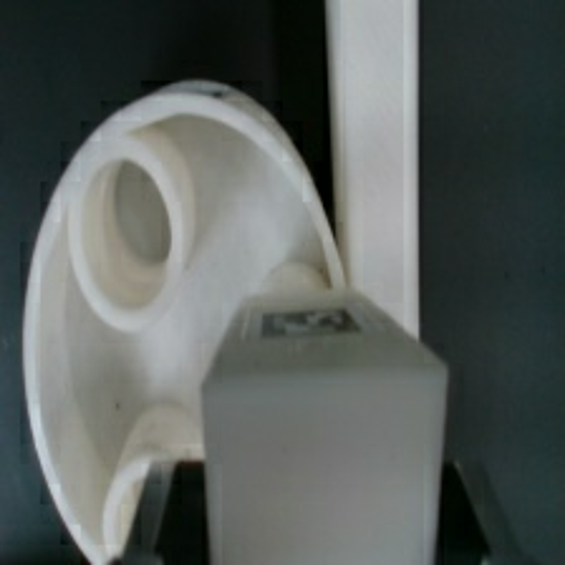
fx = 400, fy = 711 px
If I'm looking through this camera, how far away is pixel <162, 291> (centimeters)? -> 12.4
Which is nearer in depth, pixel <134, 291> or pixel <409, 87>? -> pixel <409, 87>
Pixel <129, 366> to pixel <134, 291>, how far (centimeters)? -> 2.3
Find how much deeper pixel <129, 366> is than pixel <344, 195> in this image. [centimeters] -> 3.0
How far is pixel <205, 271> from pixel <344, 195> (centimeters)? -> 5.2
